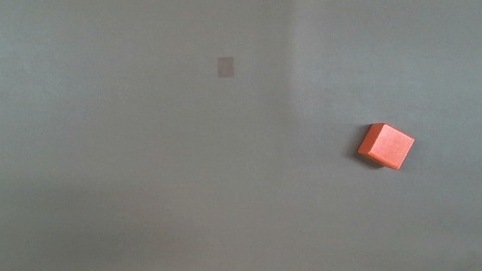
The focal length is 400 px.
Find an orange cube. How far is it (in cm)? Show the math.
Position in the image: (385, 146)
Endpoints: (365, 135), (406, 156)
Size in the image = √((406 − 365)² + (156 − 135)²) = 46 px
Actual size ≈ 6.2 cm
Distance from the camera = focal length × actual size / size in the image = 400 × 6.2 / 46 = 53.9 cm
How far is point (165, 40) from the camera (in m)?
0.59
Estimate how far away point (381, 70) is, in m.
0.59
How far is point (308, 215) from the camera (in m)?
0.61
